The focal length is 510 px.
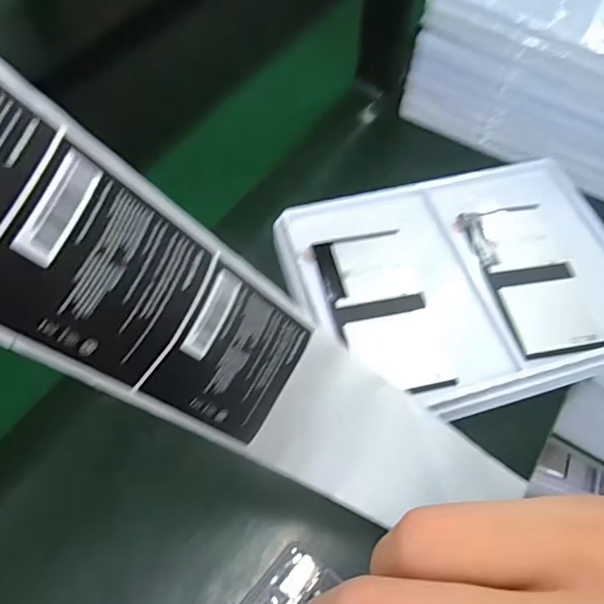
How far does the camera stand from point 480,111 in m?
0.62

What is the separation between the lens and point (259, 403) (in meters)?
0.29

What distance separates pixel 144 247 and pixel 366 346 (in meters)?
0.26

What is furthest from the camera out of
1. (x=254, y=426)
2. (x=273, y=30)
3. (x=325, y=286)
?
(x=273, y=30)

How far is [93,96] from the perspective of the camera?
0.68 m

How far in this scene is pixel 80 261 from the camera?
0.688 ft

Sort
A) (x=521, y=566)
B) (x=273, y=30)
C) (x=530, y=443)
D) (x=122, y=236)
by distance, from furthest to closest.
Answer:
(x=273, y=30) → (x=530, y=443) → (x=122, y=236) → (x=521, y=566)

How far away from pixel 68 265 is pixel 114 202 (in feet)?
0.11

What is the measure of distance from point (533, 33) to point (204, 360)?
0.51 m

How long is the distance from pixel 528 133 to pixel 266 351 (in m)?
0.48

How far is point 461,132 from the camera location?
0.65 meters

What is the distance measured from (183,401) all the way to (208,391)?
1.4cm

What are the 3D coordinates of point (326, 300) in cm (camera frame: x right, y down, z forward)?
(2.3, 0.1, 47.1)

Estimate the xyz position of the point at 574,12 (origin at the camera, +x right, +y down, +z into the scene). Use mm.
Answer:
(288, -300, 555)

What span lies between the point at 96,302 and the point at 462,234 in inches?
15.89

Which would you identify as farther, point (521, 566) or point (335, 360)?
point (335, 360)

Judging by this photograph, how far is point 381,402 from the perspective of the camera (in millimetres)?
355

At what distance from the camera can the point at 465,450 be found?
0.39 meters

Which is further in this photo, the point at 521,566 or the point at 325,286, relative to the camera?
the point at 325,286

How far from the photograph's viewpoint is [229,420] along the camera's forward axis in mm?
277

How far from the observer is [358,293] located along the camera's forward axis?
0.48 metres

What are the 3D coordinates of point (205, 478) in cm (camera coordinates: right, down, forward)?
(-8.2, 15.2, 42.3)

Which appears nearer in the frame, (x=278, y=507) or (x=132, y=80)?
(x=278, y=507)
